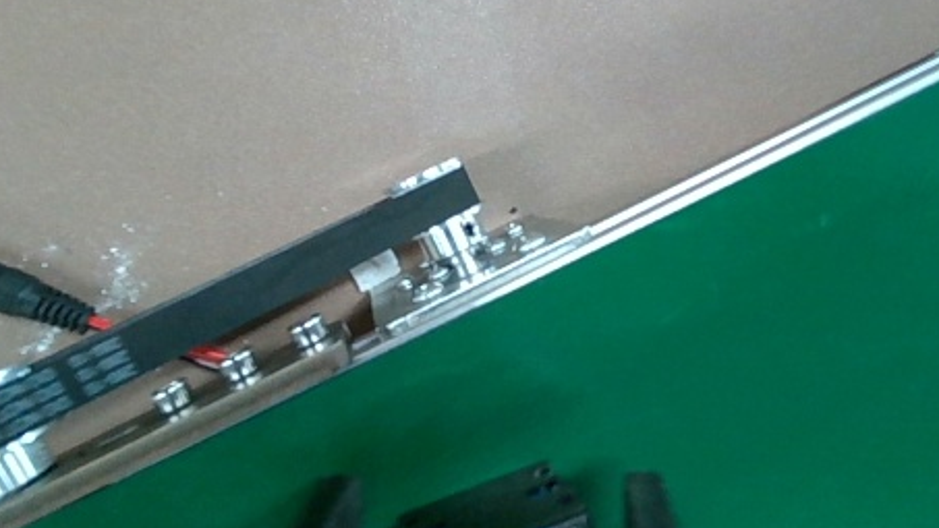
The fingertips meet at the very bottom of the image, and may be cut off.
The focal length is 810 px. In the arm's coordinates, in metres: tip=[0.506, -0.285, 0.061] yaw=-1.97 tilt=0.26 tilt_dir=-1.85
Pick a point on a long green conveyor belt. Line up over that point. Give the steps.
Long green conveyor belt: pixel (898, 359)
Spot straight below the gripper: (493, 515)
Gap right in the image: about 0.098 m
Gap up in the image: about 0.025 m
Image right, in the arm's axes = (cos(yaw), sin(yaw)) = (cos(-1.97), sin(-1.97)) = (-0.389, -0.921)
Image up, in the arm's axes = (-sin(yaw), cos(yaw)) = (0.921, -0.389)
Move = gap right * image right + gap up * image up = 0.098 * (-0.389, -0.921) + 0.025 * (0.921, -0.389) = (-0.015, -0.100) m
New position = tip + move = (0.506, -0.285) + (-0.015, -0.100) = (0.491, -0.385) m
Distance to move = sqrt((-0.015)^2 + (-0.100)^2) = 0.101 m
Lined up before the move (within 0.02 m)? 0.101 >= 0.02, so no
